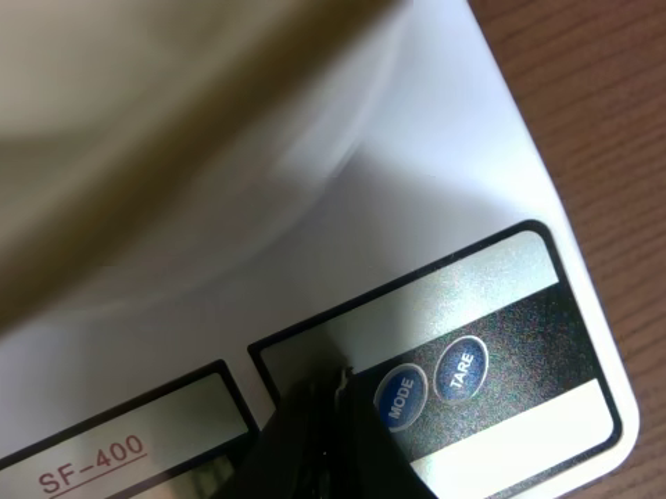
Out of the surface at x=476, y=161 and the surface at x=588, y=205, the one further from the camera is the surface at x=588, y=205.
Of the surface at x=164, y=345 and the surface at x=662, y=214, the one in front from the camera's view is the surface at x=164, y=345.
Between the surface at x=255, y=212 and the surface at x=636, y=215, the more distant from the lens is the surface at x=636, y=215.
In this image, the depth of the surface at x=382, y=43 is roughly 9.2 cm.
